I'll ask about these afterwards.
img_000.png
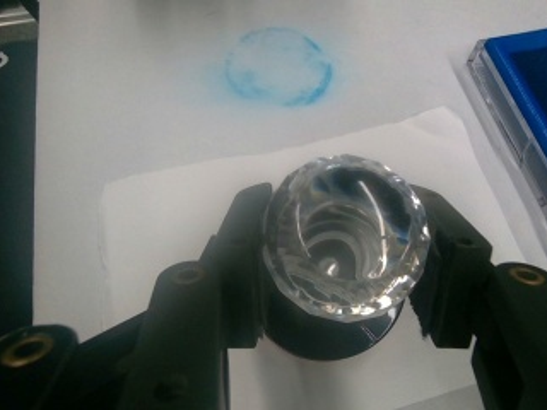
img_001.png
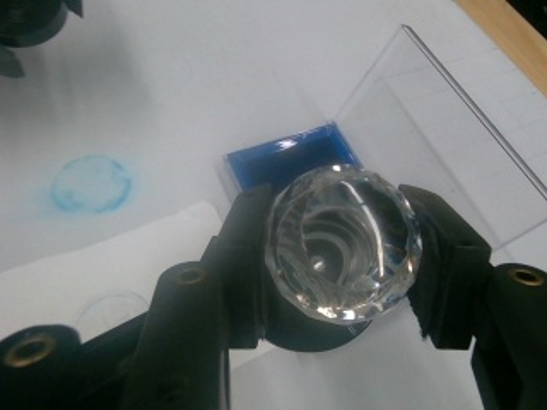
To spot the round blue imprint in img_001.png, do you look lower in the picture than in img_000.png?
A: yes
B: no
A
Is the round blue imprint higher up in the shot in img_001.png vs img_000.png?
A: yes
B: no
B
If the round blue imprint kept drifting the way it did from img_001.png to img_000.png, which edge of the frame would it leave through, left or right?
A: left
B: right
B
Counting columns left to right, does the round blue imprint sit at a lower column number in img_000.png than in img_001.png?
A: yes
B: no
B
